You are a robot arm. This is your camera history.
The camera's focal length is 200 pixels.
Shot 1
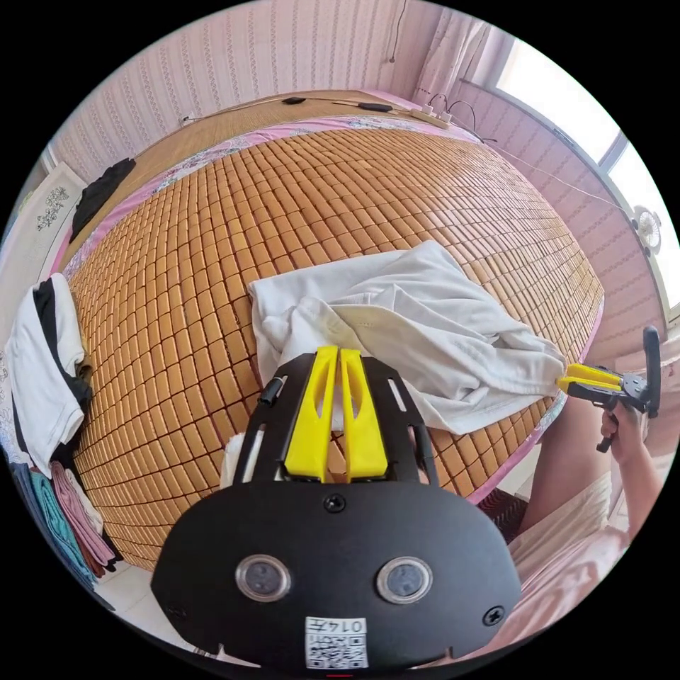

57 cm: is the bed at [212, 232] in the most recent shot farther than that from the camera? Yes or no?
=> No
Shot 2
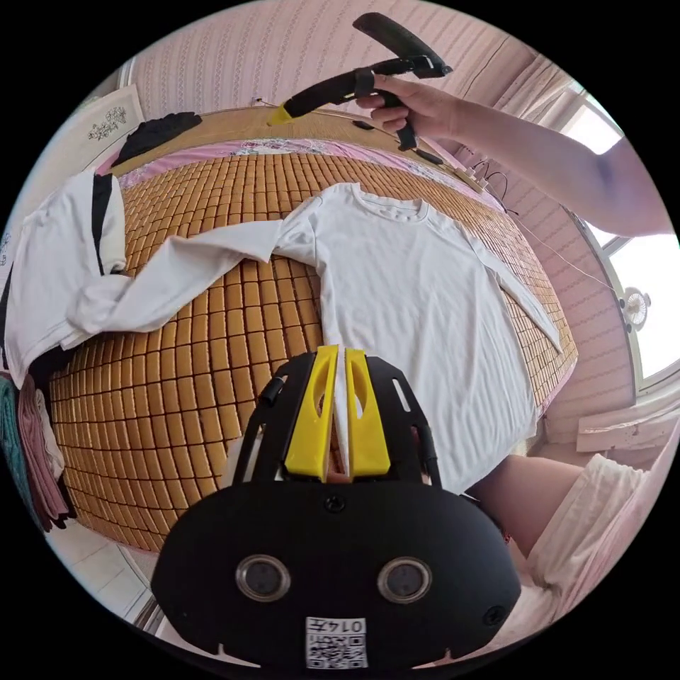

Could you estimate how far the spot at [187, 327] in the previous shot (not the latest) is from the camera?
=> The spot at [187, 327] in the previous shot (not the latest) sits about 21.0 cm away.
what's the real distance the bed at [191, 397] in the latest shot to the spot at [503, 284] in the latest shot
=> It's about 68.3 cm.
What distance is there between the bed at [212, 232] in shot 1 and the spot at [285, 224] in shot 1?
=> That's roughly 12.2 cm.
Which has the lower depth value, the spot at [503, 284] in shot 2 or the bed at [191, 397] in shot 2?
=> The bed at [191, 397] in shot 2 is in front.
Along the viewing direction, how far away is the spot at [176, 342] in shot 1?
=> Estimated at 20.3 cm.
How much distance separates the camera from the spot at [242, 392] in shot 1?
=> That's 19.5 cm.
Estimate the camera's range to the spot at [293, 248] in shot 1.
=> Roughly 24.0 cm from the viewpoint.
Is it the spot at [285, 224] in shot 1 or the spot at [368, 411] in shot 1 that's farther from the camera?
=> The spot at [285, 224] in shot 1 is farther.
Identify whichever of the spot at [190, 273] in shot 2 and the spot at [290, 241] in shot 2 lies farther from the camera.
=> The more distant is the spot at [290, 241] in shot 2.
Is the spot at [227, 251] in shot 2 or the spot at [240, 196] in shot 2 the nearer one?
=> That's the spot at [227, 251] in shot 2.
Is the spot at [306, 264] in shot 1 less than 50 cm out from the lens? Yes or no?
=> Yes
